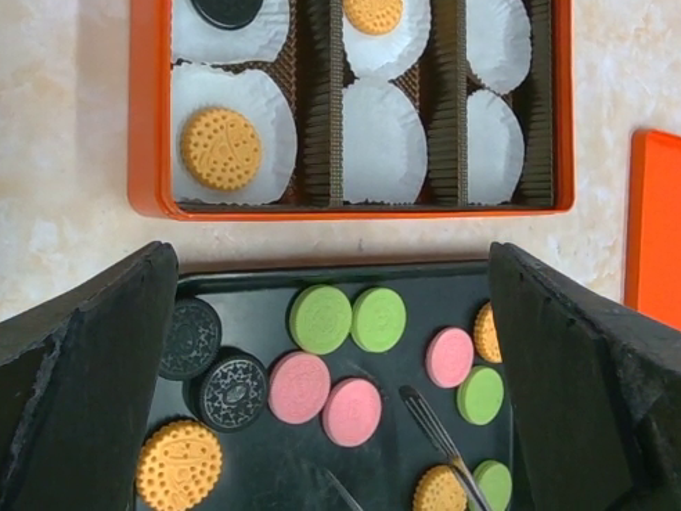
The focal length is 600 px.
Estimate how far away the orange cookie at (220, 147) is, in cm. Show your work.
Real span ~ 4.7 cm
Edge pixels: (220, 108), (220, 190)
Span in the image = 190 - 108 = 82 px
Distance from the camera = focal length * real span / span in the image = 600 * 4.7 / 82 = 34.4 cm
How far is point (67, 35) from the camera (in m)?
0.315
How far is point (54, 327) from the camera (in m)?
0.091
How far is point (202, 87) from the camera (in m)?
0.344
